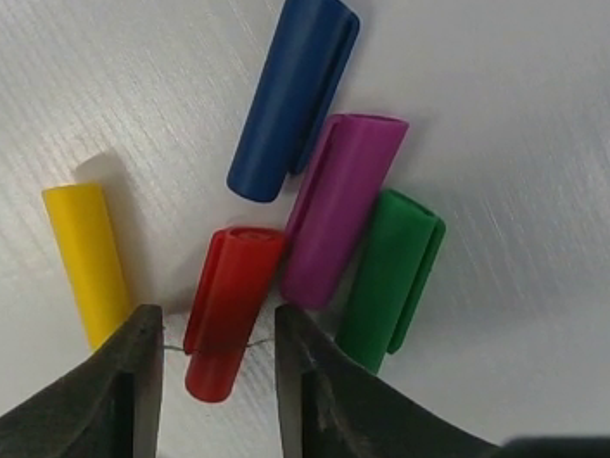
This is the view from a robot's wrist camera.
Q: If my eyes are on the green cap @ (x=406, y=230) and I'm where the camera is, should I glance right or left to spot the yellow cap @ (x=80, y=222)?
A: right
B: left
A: B
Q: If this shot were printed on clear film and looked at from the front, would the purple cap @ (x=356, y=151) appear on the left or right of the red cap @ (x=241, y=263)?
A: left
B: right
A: B
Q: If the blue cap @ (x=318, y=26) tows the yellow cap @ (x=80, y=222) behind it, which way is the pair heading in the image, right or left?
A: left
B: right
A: B
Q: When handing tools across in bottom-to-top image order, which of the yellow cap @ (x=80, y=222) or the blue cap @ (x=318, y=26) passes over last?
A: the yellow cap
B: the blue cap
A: B
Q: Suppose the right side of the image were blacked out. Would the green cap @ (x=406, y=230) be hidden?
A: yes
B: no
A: A
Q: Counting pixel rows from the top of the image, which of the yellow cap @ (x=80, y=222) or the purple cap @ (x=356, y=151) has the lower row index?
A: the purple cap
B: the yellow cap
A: A
